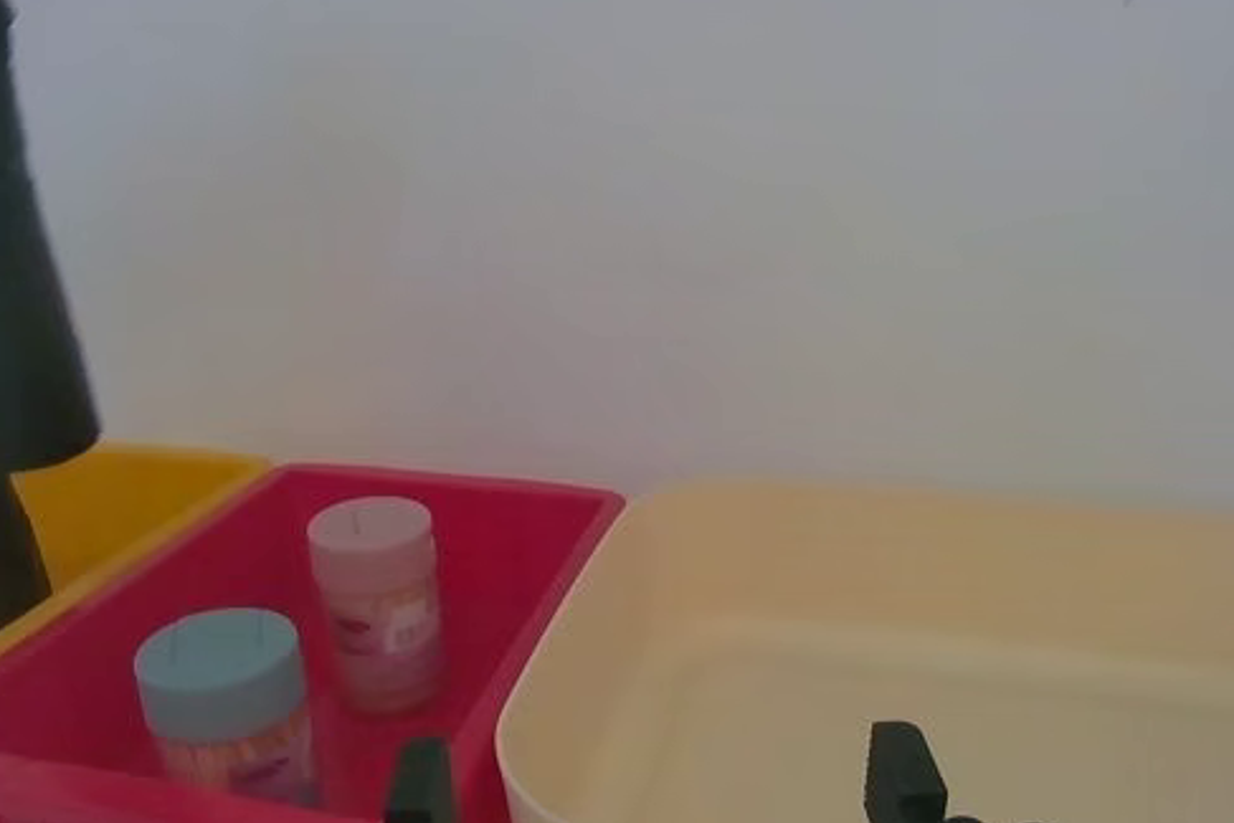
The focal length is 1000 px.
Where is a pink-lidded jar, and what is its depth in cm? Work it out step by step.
Pixel: (373, 558)
Endpoints: (366, 497), (390, 714)
Apparent size = √((390 − 366)² + (714 − 497)²) = 218 px
True size ≈ 9.1 cm
Depth = focal length × true size ÷ apparent size = 1000 × 9.1 ÷ 218 = 41.7 cm
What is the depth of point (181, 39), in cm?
50.8
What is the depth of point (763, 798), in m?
0.379
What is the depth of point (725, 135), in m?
0.470
